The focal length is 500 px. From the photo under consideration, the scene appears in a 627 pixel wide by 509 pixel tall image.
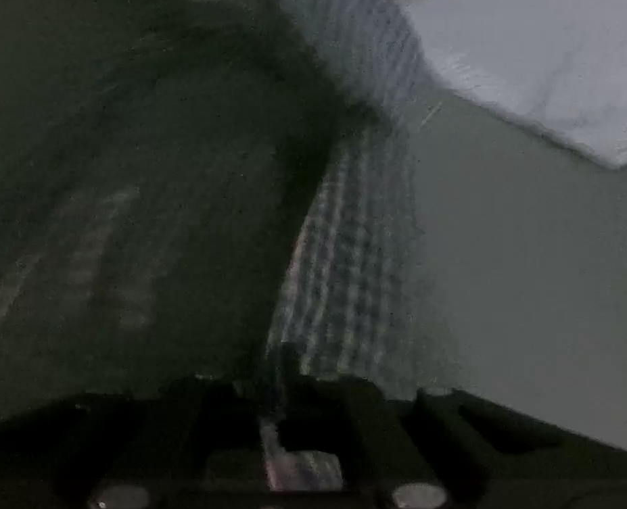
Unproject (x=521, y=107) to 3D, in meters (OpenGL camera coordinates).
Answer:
(0.262, 0.178, -0.570)

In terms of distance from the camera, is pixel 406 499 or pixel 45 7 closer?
pixel 406 499

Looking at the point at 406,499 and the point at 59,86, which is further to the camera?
the point at 59,86

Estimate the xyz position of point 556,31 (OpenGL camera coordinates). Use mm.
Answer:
(285, 250, -490)

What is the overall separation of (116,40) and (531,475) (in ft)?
1.868

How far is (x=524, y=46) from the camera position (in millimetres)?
514

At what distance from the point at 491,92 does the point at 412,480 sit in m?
0.592

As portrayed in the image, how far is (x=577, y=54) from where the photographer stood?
1.643 feet

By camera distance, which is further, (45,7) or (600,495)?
(45,7)

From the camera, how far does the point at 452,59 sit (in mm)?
549

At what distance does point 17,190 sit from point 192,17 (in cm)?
36.1

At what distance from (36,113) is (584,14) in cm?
57.0

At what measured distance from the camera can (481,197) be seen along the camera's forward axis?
488 mm

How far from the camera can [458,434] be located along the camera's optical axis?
7.6cm

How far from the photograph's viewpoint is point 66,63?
0.429 m

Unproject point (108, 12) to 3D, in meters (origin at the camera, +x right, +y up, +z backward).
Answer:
(-0.254, 0.303, -0.543)

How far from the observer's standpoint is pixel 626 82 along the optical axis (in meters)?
0.501

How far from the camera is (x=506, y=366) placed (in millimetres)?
346

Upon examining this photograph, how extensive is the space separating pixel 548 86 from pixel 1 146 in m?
0.579

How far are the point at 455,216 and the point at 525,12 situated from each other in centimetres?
26.3

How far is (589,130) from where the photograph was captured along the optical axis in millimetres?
558
